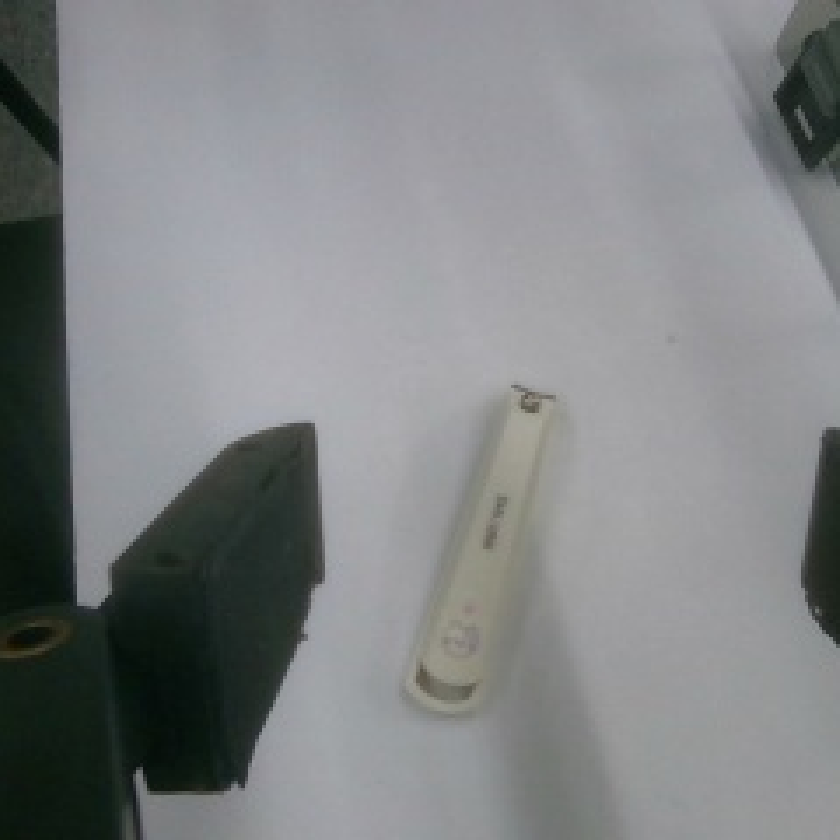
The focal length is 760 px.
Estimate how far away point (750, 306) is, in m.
0.201
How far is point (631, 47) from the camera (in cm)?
23.3
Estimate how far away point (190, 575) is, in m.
0.066
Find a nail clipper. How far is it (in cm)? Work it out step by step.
Position in the image: (488, 554)
Endpoints: (437, 708), (544, 396)
Span in pixels = √((544 - 437)² + (708 - 396)²) = 330 px
Actual span ≈ 6.9 cm
Distance from the camera = focal length × actual span / span in pixels = 760 × 6.9 / 330 = 15.9 cm
